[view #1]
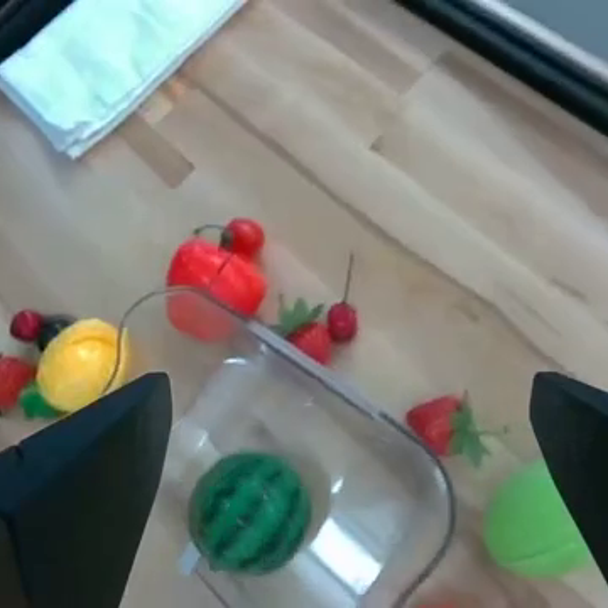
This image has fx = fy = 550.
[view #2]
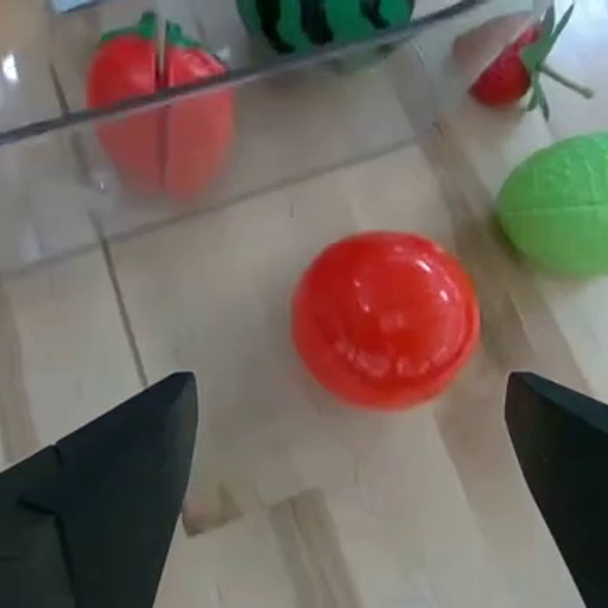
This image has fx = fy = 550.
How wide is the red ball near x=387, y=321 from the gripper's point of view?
about 2.1 inches
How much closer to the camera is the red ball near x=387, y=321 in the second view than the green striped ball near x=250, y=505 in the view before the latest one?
4.6 inches
